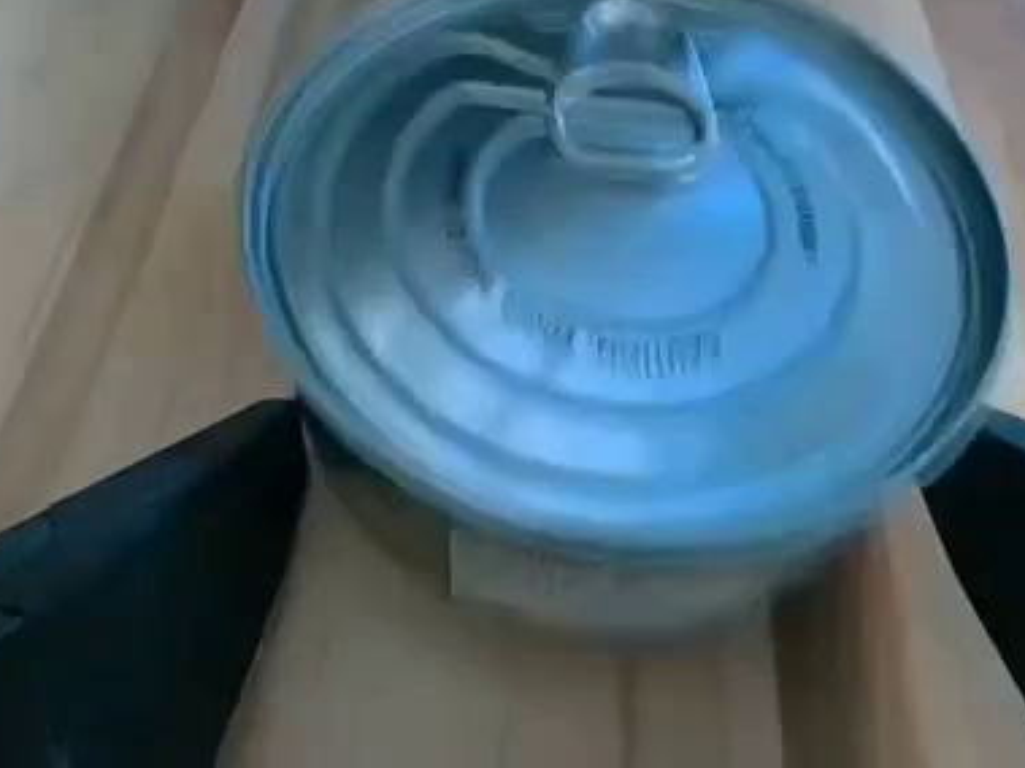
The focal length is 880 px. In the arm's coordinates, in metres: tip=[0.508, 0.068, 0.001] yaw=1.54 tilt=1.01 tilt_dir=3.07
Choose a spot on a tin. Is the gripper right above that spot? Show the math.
Tin: pixel (623, 239)
Going straight down, the gripper lands at: (619, 431)
Error right in the image: about -0.003 m
Error up in the image: about 0.009 m
Image right, in the arm's axes = (cos(yaw), sin(yaw)) = (cos(1.54), sin(1.54)) = (0.031, 1.000)
Image up, in the arm's axes = (-sin(yaw), cos(yaw)) = (-1.000, 0.031)
Move = error right * image right + error up * image up = -0.003 * (0.031, 1.000) + 0.009 * (-1.000, 0.031) = (-0.009, -0.003) m
New position = tip + move = (0.508, 0.068) + (-0.009, -0.003) = (0.499, 0.065) m
Distance to move = sqrt((-0.009)^2 + (-0.003)^2) = 0.009 m
Lined up (within 0.02 m)? 0.009 < 0.02, so yes
